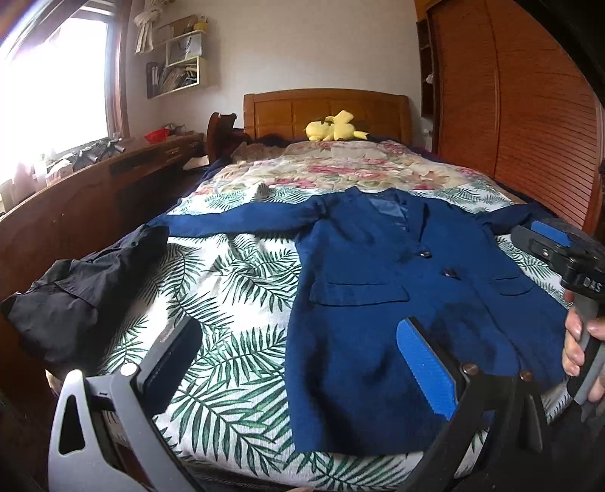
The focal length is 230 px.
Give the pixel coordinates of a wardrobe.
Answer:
[529, 106]

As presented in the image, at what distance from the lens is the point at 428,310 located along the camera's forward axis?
241 millimetres

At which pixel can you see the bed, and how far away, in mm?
(235,288), 317 mm

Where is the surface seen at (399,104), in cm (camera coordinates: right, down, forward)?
(89.5, -132.1, 164.2)

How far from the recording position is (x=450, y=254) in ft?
1.275

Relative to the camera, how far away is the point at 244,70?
5.120 ft

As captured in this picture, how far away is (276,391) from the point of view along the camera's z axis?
18.7 cm

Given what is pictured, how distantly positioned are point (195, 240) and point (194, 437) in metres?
0.416

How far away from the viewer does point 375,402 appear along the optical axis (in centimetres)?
16.7

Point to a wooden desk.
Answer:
(76, 197)

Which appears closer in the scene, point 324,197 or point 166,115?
point 324,197

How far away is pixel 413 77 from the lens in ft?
4.996

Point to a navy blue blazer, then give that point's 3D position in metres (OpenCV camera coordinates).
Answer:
(397, 288), at (0.135, 0.051, 0.301)

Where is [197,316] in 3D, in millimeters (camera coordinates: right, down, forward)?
(-137, 86, 281)

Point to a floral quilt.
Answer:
(340,170)

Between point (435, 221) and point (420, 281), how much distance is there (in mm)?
270

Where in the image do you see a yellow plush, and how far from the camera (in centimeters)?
[335, 131], 160.4 centimeters

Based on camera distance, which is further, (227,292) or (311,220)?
(311,220)

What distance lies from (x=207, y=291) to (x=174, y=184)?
4.700 feet

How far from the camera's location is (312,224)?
487 millimetres

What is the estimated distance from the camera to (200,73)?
141.1 centimetres

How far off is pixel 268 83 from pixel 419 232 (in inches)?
75.95
